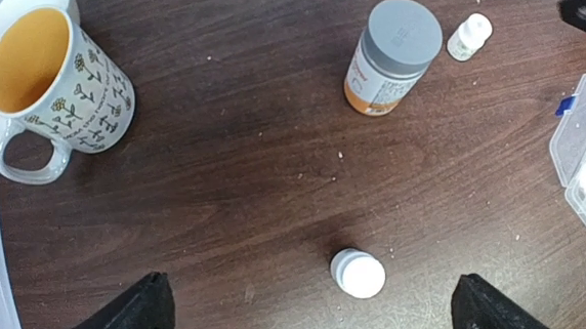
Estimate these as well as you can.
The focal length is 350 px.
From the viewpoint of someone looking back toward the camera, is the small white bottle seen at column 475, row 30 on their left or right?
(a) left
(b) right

(a) left

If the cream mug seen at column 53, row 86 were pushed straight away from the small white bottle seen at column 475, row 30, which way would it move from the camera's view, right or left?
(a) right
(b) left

(b) left

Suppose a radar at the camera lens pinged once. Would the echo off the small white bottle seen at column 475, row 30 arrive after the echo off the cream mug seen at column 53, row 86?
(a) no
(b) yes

(b) yes

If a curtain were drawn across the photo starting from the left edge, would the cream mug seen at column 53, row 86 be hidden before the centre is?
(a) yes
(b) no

(a) yes

